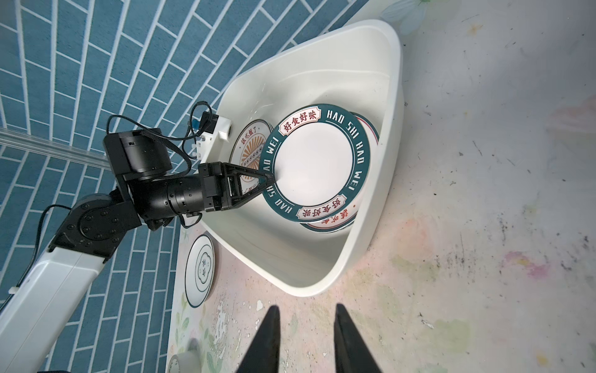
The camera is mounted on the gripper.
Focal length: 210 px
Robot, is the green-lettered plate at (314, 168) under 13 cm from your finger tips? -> nope
